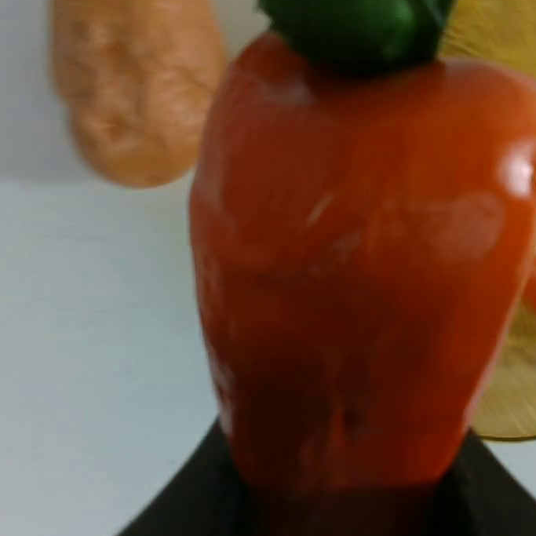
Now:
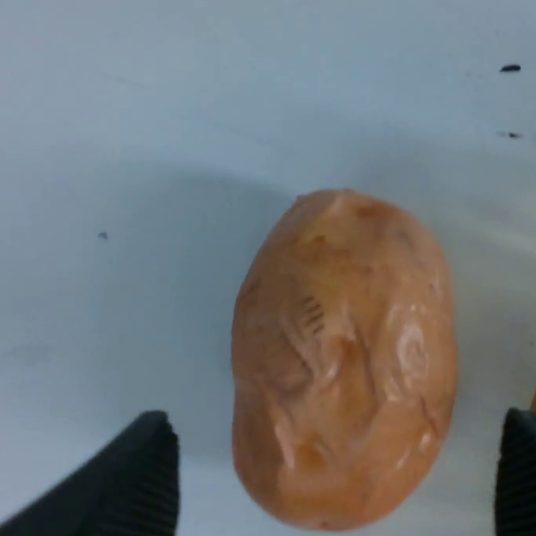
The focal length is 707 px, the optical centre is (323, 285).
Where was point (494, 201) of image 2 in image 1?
out of view
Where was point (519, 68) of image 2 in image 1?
out of view
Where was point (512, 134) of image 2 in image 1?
out of view
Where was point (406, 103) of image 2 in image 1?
out of view
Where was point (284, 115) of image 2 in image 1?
out of view
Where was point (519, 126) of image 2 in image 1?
out of view
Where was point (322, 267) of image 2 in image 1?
out of view
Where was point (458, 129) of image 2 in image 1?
out of view
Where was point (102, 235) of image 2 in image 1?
out of view
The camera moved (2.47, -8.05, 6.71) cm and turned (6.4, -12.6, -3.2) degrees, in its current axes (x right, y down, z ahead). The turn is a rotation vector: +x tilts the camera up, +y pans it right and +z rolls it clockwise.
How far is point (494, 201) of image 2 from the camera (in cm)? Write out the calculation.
In image 1: out of view, so can't triangulate
Depth: about 24.2 cm
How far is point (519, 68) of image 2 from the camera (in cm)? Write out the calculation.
In image 1: out of view, so can't triangulate
Depth: about 24.2 cm
